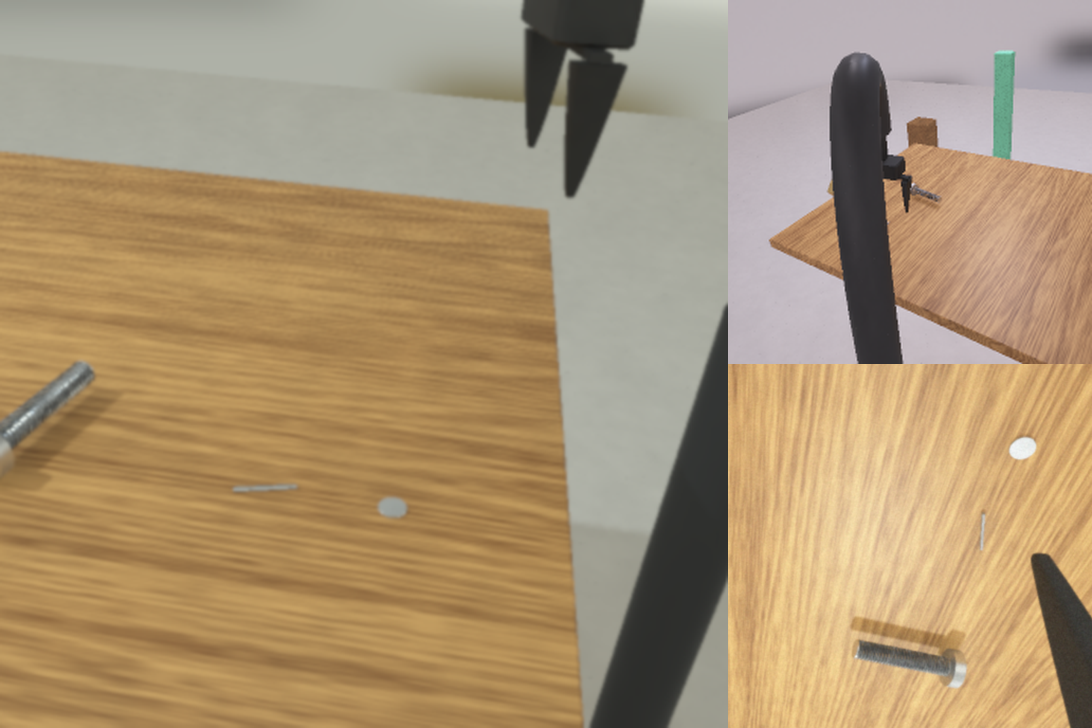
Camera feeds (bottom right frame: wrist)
the coin near (x=1022, y=448) L/R of the fingertips - right
the coin near (x=1022, y=448) observed depth - 34.9 cm
fingertip-to-bolt near (x=917, y=660) lateral offset - 5.7 cm to the right
